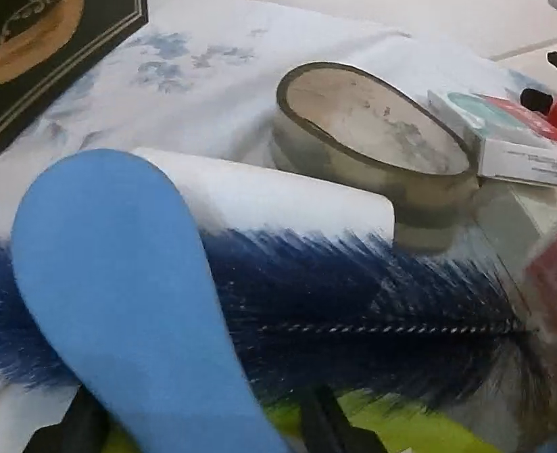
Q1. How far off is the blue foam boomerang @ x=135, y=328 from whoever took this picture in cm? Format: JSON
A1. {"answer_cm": 9.4}

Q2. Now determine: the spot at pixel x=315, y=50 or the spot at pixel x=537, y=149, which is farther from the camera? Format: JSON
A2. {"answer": "spot at pixel x=315, y=50"}

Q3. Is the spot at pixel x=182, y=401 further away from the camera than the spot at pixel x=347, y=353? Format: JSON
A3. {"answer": false}

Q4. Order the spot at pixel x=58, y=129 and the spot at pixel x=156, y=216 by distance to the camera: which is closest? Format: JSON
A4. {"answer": "spot at pixel x=156, y=216"}

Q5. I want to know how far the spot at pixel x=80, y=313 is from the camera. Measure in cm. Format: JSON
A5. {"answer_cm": 9.2}

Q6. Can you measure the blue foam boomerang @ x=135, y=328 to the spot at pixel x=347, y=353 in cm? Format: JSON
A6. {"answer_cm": 6.4}

